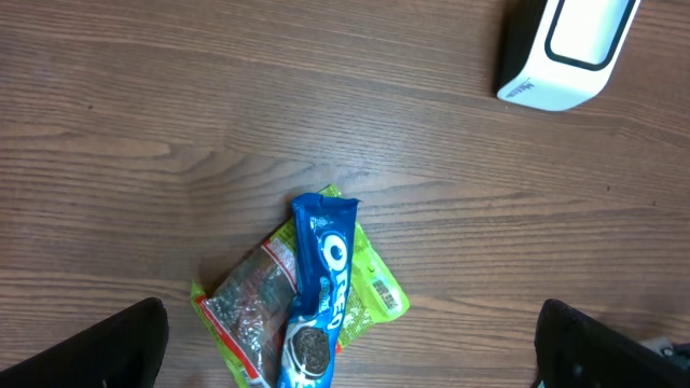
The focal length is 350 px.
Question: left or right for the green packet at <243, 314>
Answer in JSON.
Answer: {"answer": "left"}

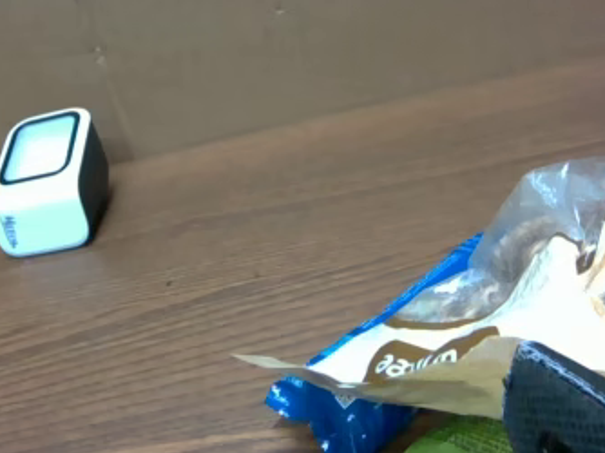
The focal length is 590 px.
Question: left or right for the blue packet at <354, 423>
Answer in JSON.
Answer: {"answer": "right"}

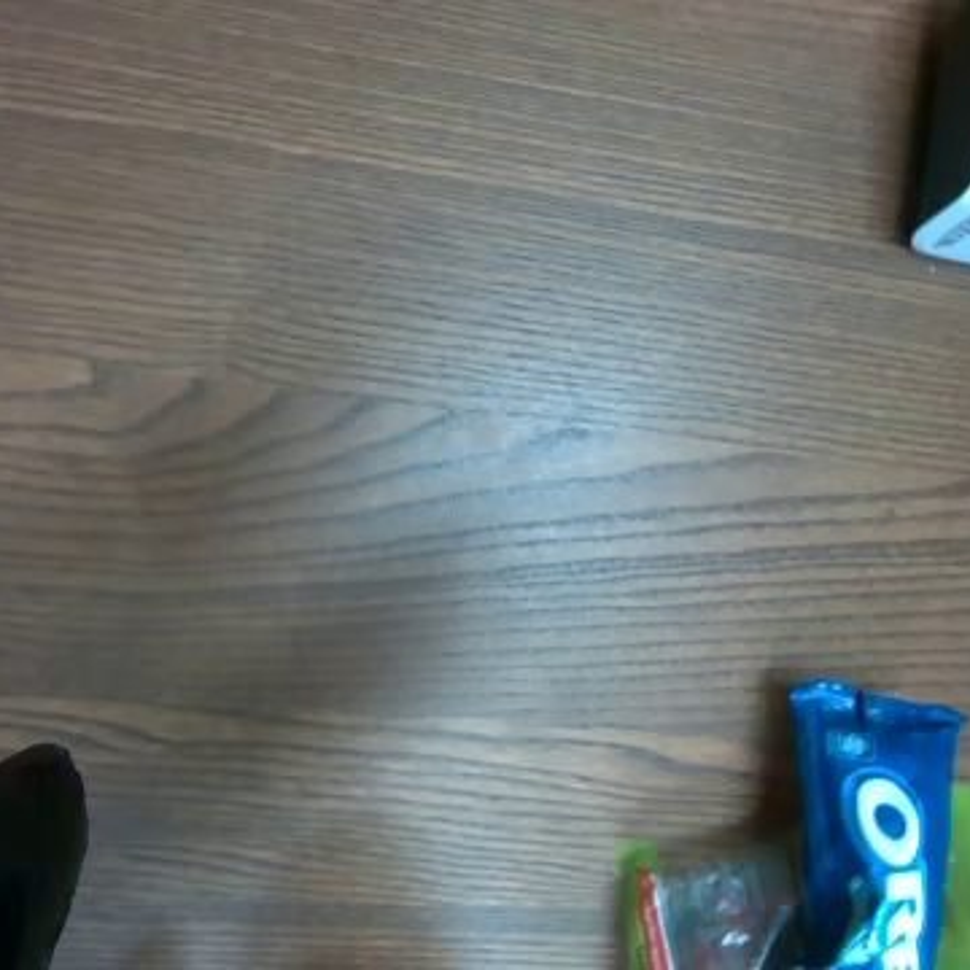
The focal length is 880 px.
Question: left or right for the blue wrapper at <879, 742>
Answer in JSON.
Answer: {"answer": "right"}

